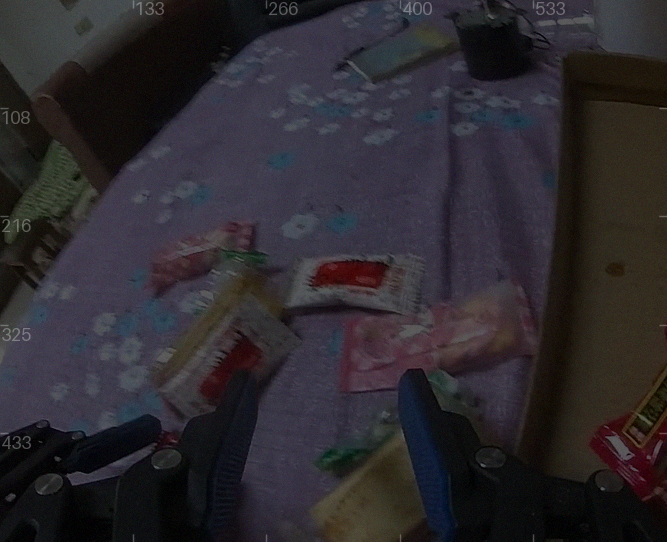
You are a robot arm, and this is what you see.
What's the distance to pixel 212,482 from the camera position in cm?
7.2

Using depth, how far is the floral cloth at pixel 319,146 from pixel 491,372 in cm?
24.0

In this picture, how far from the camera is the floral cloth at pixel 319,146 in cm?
33.5

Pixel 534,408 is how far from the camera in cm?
12.5

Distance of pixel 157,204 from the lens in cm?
38.3

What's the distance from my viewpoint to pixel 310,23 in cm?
60.0

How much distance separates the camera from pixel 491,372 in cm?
16.8

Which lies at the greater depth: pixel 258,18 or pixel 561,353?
pixel 258,18

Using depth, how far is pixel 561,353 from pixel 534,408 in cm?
4.5

